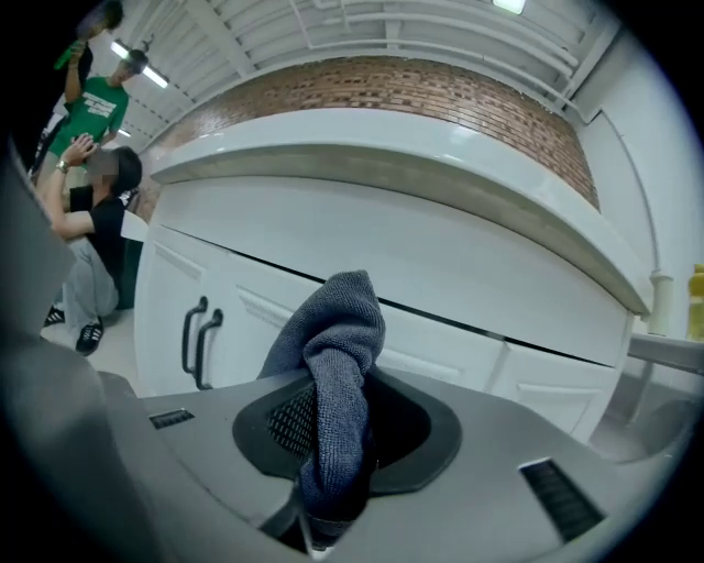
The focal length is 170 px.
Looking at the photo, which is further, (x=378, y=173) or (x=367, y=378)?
(x=378, y=173)

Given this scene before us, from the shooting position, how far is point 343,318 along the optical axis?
0.325ft

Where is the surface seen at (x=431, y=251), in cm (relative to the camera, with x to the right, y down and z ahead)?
(6.3, -2.2, 12.1)

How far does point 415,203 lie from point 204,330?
0.242m

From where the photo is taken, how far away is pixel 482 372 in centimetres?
10.7

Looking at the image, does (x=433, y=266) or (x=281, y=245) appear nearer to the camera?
(x=433, y=266)

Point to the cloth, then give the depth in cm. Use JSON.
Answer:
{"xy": [333, 385], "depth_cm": 7.7}

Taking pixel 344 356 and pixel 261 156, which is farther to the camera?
pixel 261 156

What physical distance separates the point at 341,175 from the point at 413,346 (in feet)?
0.507

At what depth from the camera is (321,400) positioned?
74 millimetres

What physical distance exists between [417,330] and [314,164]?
0.163 m

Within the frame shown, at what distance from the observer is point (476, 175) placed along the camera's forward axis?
0.279 feet

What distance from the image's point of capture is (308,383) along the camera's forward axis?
0.076 metres

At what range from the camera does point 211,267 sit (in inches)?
6.63

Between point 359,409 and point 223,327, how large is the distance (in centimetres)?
17.0

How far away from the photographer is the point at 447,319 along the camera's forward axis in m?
0.116

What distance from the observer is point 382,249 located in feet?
0.423

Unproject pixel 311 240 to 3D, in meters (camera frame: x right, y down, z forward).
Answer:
(-0.034, -0.035, 0.141)
